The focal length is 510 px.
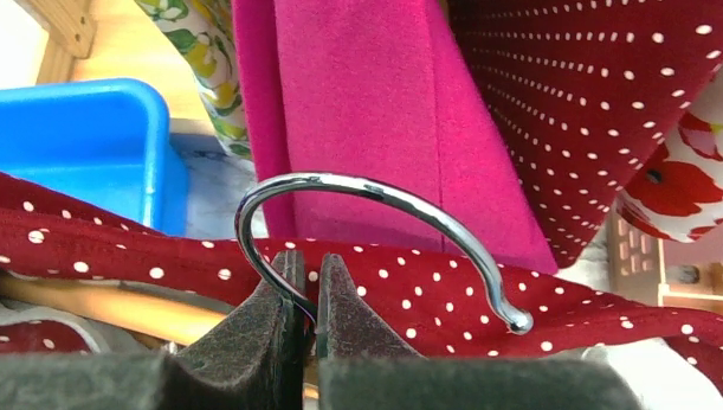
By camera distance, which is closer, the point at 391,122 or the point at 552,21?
the point at 391,122

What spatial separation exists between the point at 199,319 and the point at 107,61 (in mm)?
513

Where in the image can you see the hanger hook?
(361,187)

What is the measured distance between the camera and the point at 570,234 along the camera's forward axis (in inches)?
11.03

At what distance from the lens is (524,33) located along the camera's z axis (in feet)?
0.894

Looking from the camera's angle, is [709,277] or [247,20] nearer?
[247,20]

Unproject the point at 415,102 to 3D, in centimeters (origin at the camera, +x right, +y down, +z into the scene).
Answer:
(1.8, -3.4, 16.9)

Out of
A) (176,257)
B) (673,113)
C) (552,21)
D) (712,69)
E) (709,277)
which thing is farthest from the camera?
(709,277)

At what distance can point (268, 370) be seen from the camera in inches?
2.71

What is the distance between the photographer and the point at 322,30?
0.153 m

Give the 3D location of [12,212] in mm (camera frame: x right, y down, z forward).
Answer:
(-83, 2, 117)

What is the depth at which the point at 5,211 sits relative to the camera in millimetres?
116

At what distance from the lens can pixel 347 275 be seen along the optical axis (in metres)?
0.122

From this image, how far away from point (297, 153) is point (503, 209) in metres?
0.091

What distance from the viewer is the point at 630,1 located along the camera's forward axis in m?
0.172

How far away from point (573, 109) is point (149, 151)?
0.309 metres

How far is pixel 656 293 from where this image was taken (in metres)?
0.382

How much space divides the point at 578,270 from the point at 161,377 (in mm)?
487
